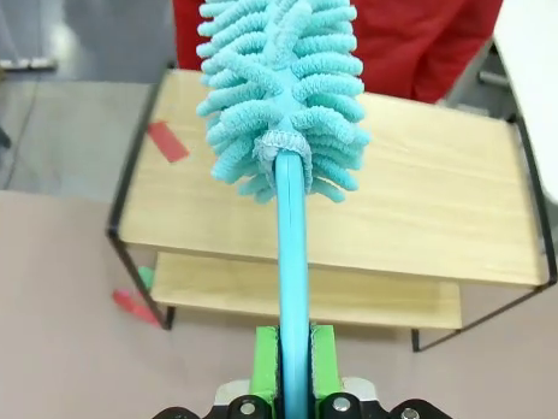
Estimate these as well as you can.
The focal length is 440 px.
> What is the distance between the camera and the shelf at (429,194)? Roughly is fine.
Around 395 mm
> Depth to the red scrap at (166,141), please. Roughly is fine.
Around 393 mm
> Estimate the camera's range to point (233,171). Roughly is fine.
Around 161 mm
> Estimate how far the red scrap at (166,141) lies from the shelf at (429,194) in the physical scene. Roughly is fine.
Around 251 mm
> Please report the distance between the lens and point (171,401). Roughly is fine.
Around 588 mm
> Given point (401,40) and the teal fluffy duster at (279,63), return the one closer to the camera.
The teal fluffy duster at (279,63)
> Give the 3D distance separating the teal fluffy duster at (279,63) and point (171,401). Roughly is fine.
Around 576 mm
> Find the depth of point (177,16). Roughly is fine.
Around 650 mm
